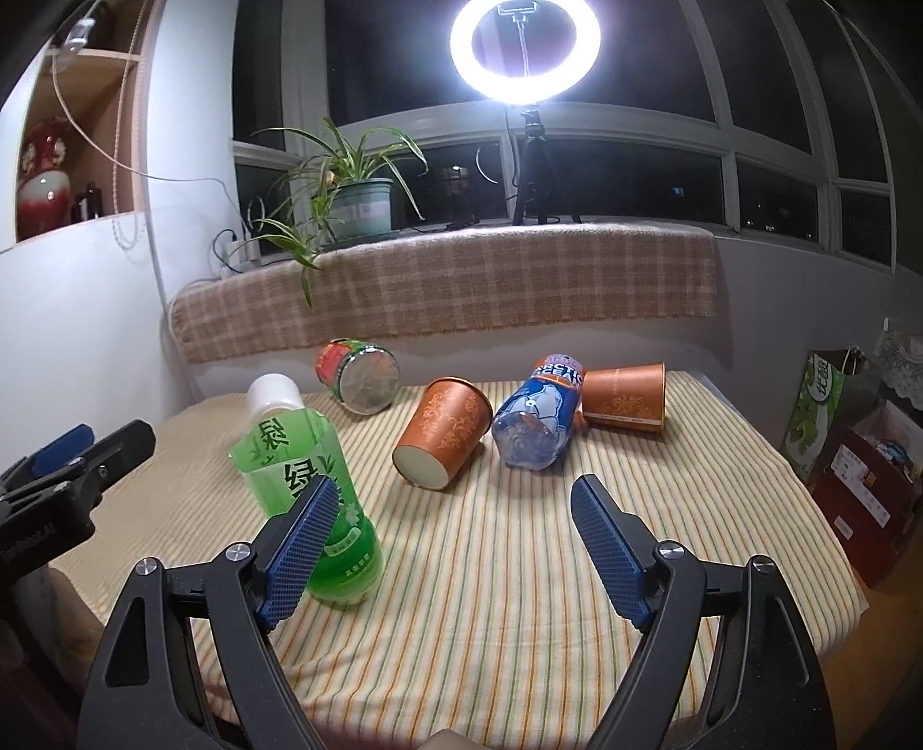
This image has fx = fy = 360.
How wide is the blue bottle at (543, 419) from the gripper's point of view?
6.2 cm
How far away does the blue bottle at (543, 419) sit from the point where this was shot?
27.5 cm
